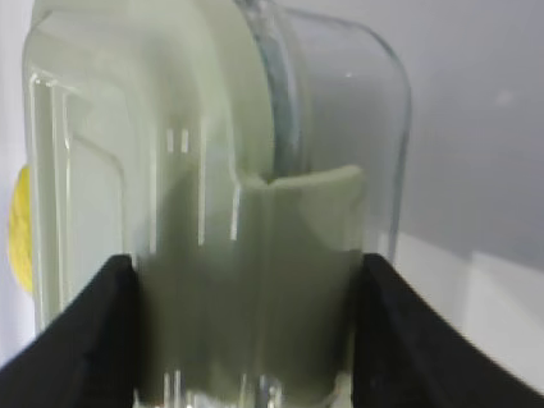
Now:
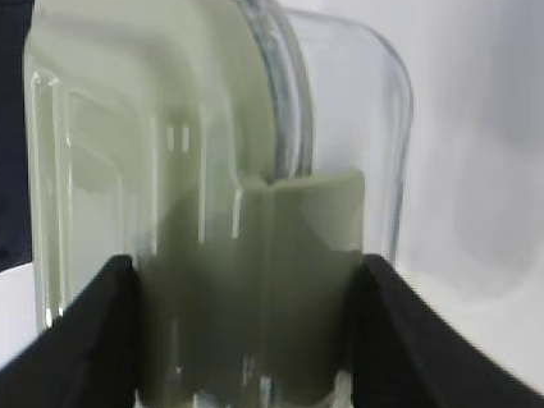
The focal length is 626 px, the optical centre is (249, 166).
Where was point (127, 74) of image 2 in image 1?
moved
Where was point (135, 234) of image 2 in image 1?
moved
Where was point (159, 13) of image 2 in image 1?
moved
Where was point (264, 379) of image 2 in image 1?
moved
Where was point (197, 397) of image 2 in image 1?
moved
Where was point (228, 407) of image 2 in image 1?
moved
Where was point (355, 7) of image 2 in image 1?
out of view
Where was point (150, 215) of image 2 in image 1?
moved
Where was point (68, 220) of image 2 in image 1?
moved
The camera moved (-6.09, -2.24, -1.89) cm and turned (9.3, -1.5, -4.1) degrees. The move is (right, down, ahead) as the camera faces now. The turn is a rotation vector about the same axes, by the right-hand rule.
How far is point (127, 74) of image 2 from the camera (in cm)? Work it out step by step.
Same point in image 1: it moved, so can't triangulate
Estimated depth ≈ 10.0 cm
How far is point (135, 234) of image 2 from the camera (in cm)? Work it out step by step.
Same point in image 1: it moved, so can't triangulate
Estimated depth ≈ 10.4 cm
